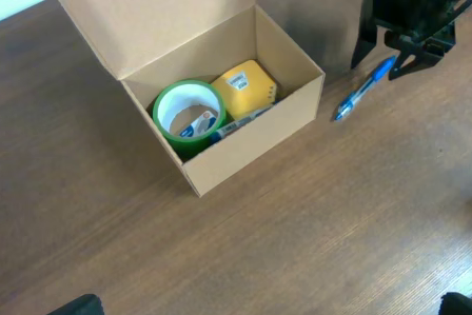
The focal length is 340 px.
If the goal is to get the pen at (355,95) farther from the photo's vertical midline, should I tap its right or left side?

left

If the image is cropped to the columns between its left edge and the pen at (355,95)'s center, is the tape roll at (187,94)'s center inside the crop?

yes

Would moving the gripper left in the camera's view bring it closer to the tape roll at (187,94)?

yes

